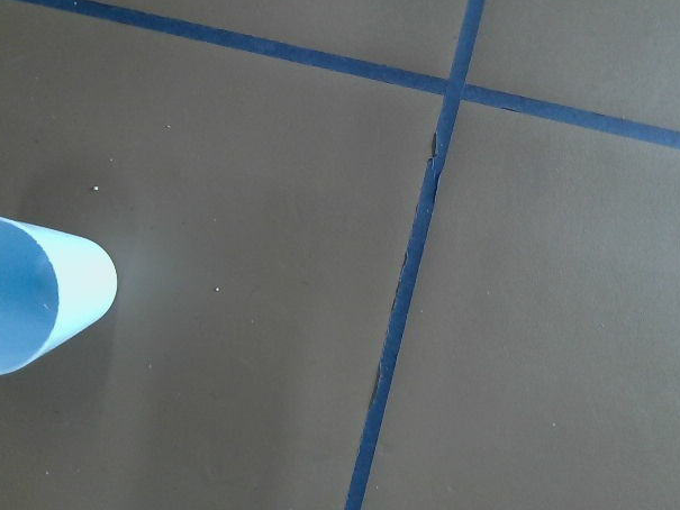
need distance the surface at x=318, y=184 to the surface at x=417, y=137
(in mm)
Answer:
I get 68mm.
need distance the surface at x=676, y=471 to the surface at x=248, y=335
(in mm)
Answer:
I get 278mm.
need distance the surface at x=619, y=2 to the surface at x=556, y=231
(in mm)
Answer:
I get 144mm.
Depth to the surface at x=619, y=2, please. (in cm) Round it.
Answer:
The surface at x=619, y=2 sits about 31cm away.
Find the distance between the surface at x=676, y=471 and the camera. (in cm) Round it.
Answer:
I'd say 32cm.
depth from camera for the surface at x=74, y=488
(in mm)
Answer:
333mm, roughly.
